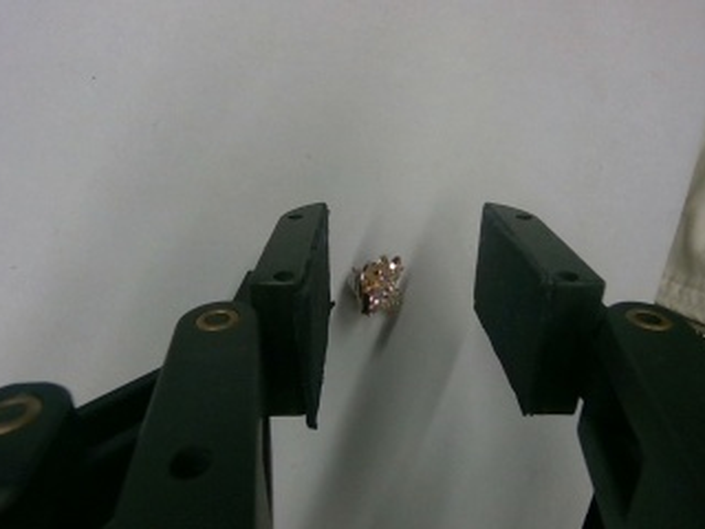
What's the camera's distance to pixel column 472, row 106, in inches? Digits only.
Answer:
5.2
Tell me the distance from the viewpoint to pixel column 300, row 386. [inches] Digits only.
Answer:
2.9
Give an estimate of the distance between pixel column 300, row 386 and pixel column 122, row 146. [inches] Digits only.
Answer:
3.5
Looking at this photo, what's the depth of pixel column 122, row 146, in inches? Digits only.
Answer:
5.0
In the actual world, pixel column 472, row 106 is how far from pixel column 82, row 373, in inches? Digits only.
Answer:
4.8
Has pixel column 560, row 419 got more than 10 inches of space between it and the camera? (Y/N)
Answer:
N
